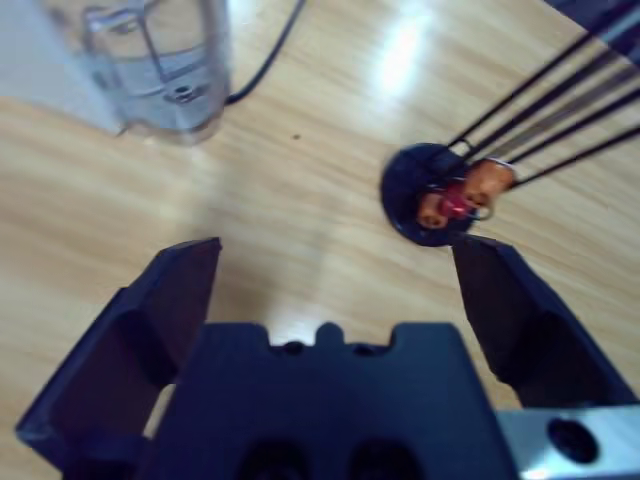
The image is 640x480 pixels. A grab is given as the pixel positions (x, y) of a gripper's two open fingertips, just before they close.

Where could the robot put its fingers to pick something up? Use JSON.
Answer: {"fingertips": [[516, 82], [558, 129]]}

